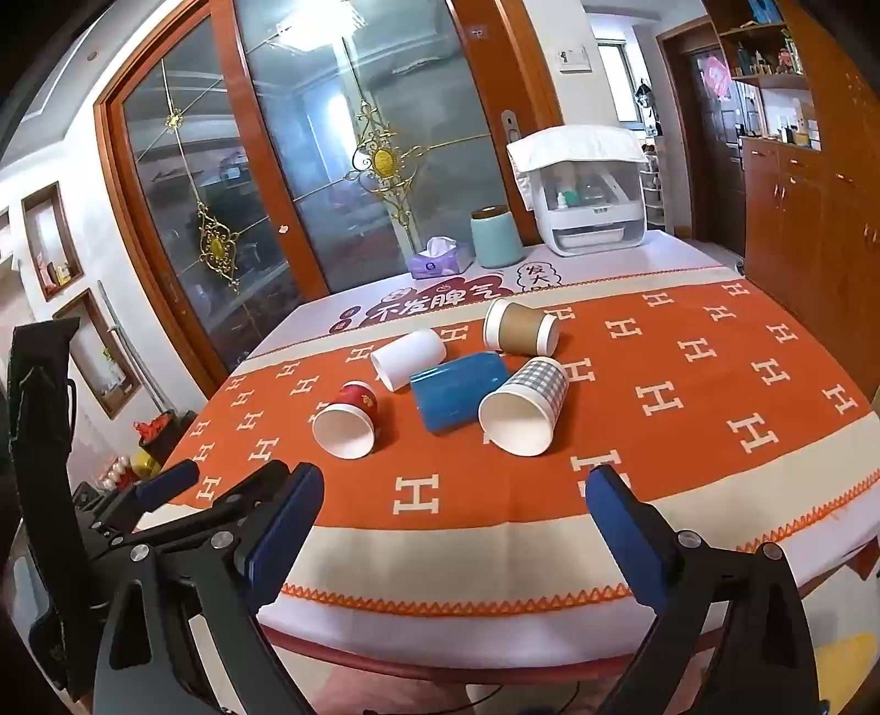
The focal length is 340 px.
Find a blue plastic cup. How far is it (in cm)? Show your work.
Pixel: (450, 390)
Edges: (453, 361), (473, 421)
Span in pixels = √((473 − 453)² + (421 − 361)²) = 63 px
Real span ≈ 6.9 cm
Distance = focal length × real span ÷ span in pixels = 340 × 6.9 ÷ 63 = 37.2 cm
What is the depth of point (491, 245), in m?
0.738
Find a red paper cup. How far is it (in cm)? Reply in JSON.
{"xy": [344, 428], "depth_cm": 37.1}
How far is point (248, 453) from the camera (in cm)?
44.1
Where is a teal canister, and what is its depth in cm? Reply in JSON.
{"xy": [493, 227], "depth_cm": 71.1}
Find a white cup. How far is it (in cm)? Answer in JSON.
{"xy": [419, 351], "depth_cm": 45.3}
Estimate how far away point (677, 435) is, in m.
0.278
